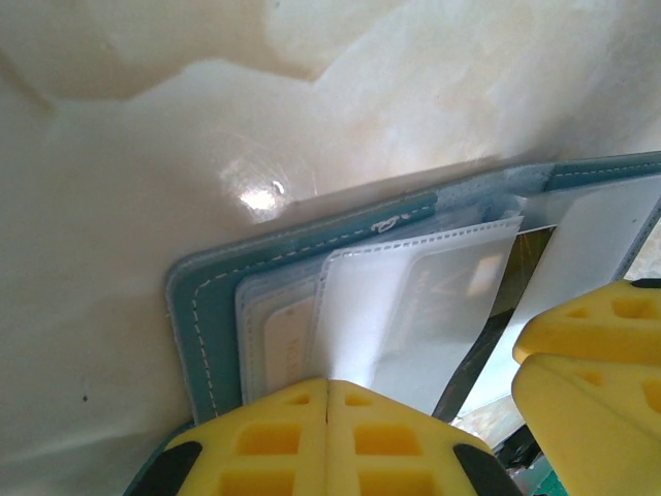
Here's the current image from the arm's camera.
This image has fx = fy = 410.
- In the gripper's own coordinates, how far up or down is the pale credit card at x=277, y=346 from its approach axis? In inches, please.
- Go 0.9 inches up.
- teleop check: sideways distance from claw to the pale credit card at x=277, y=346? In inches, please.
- Looks like 0.4 inches to the left.
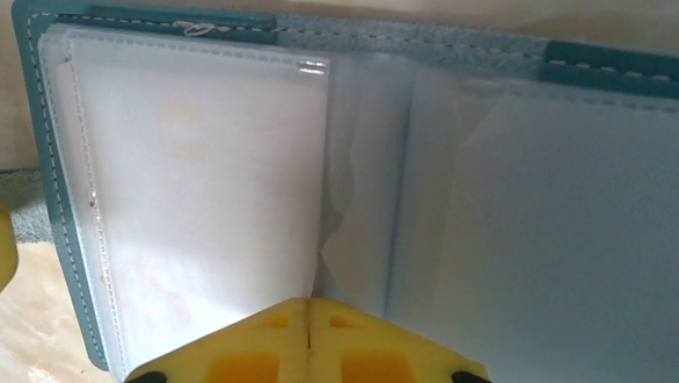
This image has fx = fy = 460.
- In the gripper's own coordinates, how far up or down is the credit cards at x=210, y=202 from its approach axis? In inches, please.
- Go 0.8 inches up.
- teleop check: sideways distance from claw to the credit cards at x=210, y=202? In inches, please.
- Looks like 0.8 inches to the left.
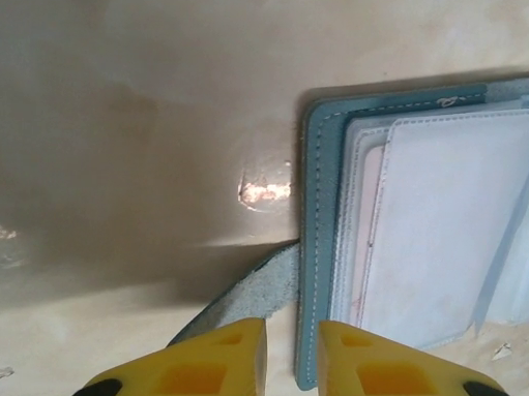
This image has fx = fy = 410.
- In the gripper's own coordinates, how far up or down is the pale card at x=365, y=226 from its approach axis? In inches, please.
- Go 0.5 inches up.
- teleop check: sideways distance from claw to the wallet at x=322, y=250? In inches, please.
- Looks like 0.3 inches to the right.
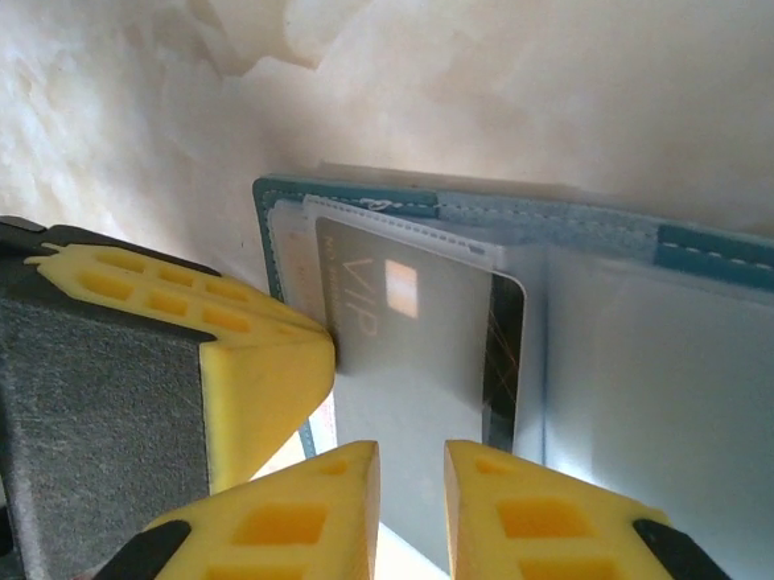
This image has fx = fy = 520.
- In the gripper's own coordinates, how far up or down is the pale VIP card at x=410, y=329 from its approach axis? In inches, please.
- Go 0.6 inches up.
